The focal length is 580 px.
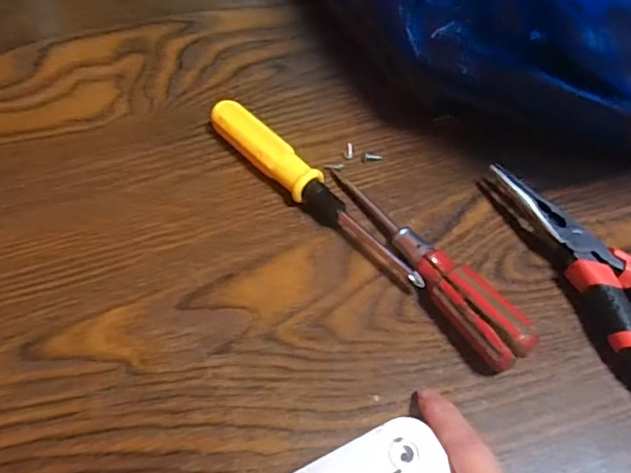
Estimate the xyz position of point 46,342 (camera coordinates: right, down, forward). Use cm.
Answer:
(-13.1, 5.1, 28.5)

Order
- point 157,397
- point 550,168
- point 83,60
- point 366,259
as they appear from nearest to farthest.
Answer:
point 157,397
point 366,259
point 550,168
point 83,60

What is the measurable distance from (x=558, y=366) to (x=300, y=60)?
239 millimetres

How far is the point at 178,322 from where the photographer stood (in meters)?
0.287

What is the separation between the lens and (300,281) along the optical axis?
0.972ft

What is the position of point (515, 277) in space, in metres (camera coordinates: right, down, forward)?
(0.102, 0.021, 0.295)

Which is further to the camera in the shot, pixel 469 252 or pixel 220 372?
pixel 469 252

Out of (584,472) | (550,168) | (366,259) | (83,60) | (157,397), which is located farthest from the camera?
(83,60)

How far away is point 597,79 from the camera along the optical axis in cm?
28.5

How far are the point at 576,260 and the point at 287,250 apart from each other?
143mm

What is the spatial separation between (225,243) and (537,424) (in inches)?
6.93

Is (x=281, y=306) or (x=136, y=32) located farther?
(x=136, y=32)

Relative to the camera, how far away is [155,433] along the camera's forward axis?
0.852 ft

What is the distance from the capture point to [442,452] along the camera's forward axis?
0.727ft

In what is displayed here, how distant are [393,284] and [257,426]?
9.5cm

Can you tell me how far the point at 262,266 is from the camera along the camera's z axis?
0.303 m

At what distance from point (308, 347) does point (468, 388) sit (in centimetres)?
7.6

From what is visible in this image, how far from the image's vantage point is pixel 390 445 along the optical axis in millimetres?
223

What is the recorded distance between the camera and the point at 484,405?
0.858 feet

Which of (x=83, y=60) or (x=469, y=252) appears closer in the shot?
(x=469, y=252)

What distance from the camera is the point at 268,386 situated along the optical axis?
0.887 feet

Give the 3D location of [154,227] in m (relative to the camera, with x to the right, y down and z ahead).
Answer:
(-0.089, -0.005, 0.323)

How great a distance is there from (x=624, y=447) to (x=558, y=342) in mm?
51
